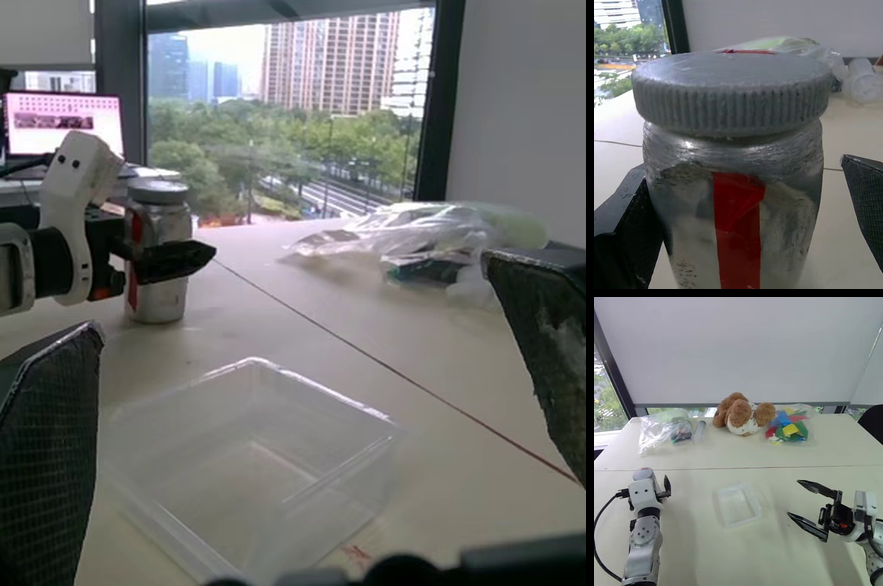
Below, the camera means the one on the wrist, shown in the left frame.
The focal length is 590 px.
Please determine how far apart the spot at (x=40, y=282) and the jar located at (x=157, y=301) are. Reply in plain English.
Best guess: 11.2 cm.
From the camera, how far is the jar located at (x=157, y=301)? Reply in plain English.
Roughly 46.1 cm.
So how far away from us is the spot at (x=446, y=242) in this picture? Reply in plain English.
62.0 cm or so.
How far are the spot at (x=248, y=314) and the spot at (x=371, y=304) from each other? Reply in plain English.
Somewhere around 12.5 cm.
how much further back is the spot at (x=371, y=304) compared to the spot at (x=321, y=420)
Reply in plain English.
22.6 cm, approximately.
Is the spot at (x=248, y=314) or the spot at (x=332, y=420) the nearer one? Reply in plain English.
The nearer one is the spot at (x=332, y=420).
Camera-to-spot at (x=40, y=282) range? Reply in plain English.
The camera is 36.4 cm from the spot at (x=40, y=282).
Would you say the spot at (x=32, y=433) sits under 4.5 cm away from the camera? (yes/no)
no
